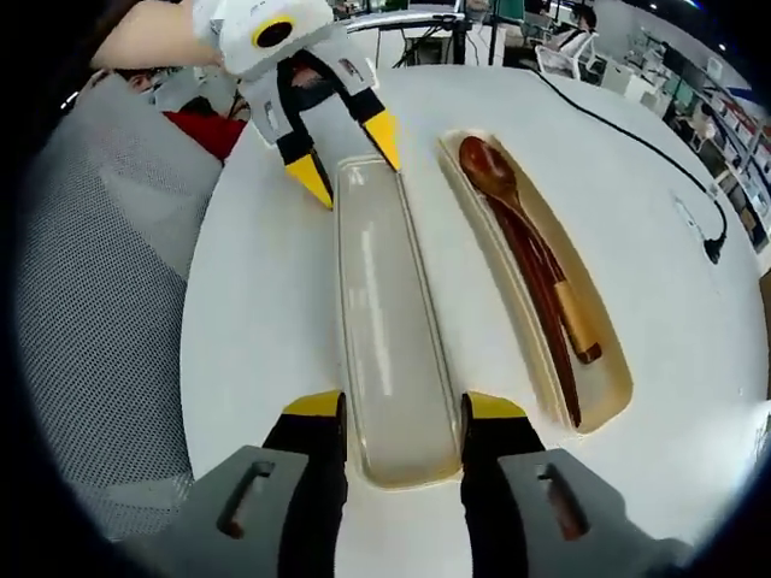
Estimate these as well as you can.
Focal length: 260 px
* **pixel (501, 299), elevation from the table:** 0.0 in
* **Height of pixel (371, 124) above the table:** 2.0 in
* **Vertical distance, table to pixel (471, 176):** 0.7 in
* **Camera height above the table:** 5.4 in
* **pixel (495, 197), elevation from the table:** 0.7 in
